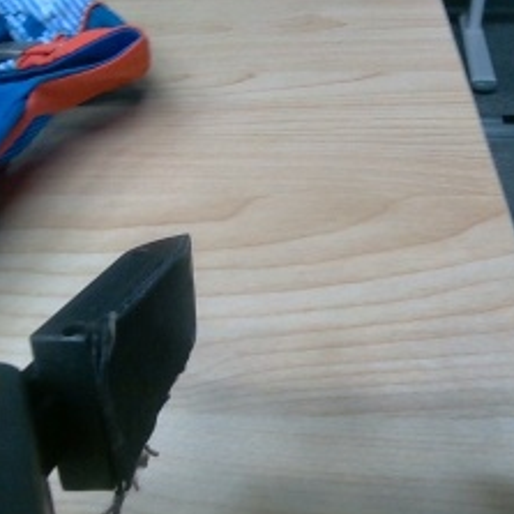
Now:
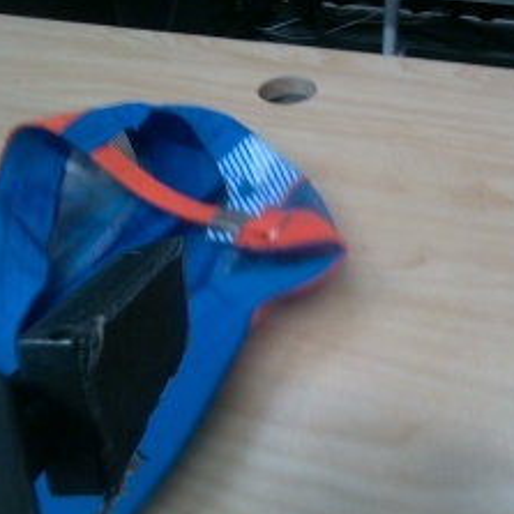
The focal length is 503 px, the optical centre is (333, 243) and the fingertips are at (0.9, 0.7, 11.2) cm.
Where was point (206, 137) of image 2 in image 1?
out of view
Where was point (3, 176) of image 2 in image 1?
out of view
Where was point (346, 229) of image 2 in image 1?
[165, 64]
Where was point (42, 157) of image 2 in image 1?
out of view
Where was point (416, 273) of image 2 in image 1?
[244, 86]
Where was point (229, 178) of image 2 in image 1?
[9, 14]
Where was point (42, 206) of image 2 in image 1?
out of view
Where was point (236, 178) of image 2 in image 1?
[17, 13]
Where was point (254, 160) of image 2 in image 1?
out of view
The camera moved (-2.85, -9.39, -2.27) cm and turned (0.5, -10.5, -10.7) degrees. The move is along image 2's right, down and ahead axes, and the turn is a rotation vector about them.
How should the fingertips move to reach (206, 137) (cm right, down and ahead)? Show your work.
Match in image 1: out of view, so can't triangulate
Depth by eye ≈ 29.8 cm
Right of the camera = (x − centre x) × depth ÷ focal length = (206 − 333) × 29.8 ÷ 503 = -7.5 cm
Down from the camera = (y − centre y) × depth ÷ focal length = (137 − 243) × 29.8 ÷ 503 = -6.3 cm
From the fingertips = (right, down, depth) − fingertips = (-7.5, -6.3, 29.8) − (0.9, 0.7, 11.2) = (-8.4, -7.0, 18.6) cm
Between the fingers? no
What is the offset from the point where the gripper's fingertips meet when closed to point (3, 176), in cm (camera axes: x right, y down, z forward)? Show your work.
Match in image 1: out of view, so can't triangulate
Depth by eye ≈ 26.7 cm
Right of the camera ≈ -17.7 cm
Down from the camera ≈ -3.6 cm
From the fingertips = (right, down, depth) − fingertips = (-17.7, -3.6, 26.7) − (0.9, 0.7, 11.2) = (-18.6, -4.3, 15.5) cm
Between the fingers? no
